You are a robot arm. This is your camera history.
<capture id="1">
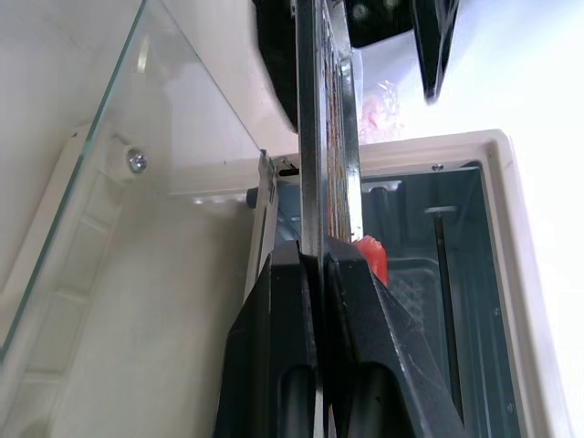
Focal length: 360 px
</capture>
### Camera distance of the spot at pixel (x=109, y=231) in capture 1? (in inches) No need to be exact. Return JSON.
{"result_in": 7}

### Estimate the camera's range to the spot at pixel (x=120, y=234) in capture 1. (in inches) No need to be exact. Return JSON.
{"result_in": 7}

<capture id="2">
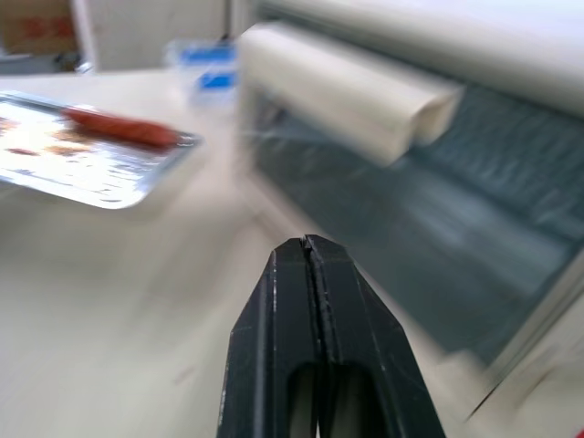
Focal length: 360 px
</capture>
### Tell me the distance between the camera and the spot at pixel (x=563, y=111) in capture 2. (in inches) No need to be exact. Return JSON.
{"result_in": 5}

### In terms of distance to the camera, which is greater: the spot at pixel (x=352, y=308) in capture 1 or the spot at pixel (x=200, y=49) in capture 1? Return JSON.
{"result": "spot at pixel (x=200, y=49) in capture 1"}

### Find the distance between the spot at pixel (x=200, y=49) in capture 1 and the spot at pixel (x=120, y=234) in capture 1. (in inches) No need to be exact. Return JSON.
{"result_in": 7}

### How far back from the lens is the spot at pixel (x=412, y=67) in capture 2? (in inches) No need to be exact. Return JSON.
{"result_in": 6}

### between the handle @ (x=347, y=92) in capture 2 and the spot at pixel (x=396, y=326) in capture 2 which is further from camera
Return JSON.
{"result": "handle @ (x=347, y=92) in capture 2"}

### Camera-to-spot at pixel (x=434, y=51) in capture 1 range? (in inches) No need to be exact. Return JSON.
{"result_in": 5}

